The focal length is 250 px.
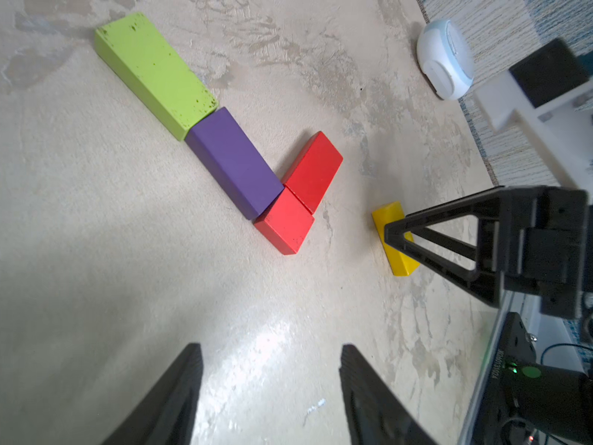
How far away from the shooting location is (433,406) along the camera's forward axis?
0.796 feet

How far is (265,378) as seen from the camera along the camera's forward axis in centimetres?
14.7

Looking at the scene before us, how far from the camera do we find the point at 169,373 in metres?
0.073

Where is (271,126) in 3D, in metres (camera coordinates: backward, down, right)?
(-0.190, -0.069, -0.020)

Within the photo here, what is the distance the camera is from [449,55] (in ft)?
1.179

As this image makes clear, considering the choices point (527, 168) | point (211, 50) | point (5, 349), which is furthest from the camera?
point (527, 168)

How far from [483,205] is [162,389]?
199mm

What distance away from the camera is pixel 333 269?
0.649ft

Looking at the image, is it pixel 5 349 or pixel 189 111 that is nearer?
pixel 5 349

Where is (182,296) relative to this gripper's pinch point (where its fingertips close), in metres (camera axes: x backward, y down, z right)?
(-0.031, -0.012, -0.052)

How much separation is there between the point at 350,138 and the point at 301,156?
8.5cm

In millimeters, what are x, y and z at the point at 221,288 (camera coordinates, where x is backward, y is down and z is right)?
(-141, 35, -44)

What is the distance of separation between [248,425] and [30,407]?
9.7 cm

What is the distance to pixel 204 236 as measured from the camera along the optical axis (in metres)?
0.140

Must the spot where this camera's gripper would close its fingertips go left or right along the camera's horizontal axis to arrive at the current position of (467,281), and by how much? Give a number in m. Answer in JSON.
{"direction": "right", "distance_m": 0.123}

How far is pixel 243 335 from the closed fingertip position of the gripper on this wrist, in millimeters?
54

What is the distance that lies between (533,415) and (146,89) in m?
0.451

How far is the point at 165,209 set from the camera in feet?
0.427

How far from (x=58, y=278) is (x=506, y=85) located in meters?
0.275

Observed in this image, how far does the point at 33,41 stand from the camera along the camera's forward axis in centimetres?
10.7

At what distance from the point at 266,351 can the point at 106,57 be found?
177mm

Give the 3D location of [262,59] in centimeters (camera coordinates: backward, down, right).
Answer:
(-19.7, -12.4, -2.9)

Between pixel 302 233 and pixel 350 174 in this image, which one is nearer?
pixel 302 233

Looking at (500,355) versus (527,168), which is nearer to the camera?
(500,355)

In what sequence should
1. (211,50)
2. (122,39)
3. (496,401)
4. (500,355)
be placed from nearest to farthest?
1. (122,39)
2. (211,50)
3. (496,401)
4. (500,355)

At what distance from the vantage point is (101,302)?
0.106 meters

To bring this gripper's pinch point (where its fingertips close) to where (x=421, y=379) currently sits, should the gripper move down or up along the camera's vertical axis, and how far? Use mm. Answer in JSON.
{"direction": "down", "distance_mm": 85}
